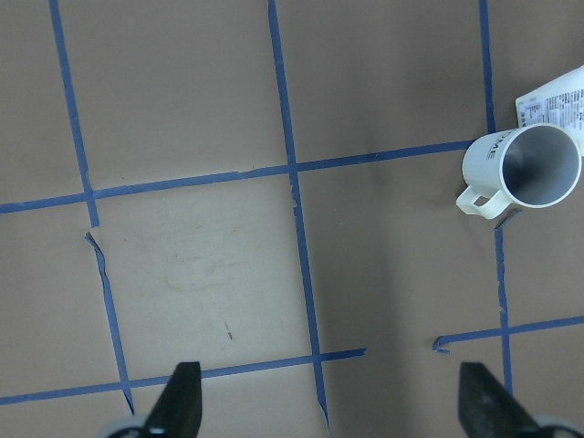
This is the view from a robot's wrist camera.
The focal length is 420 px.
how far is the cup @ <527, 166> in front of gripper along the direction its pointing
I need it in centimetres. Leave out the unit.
34.6
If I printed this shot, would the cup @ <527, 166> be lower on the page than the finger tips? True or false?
False.
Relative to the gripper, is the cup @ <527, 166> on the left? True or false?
False.
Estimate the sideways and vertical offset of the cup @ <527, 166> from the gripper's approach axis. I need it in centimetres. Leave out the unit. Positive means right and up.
26.2, 8.5
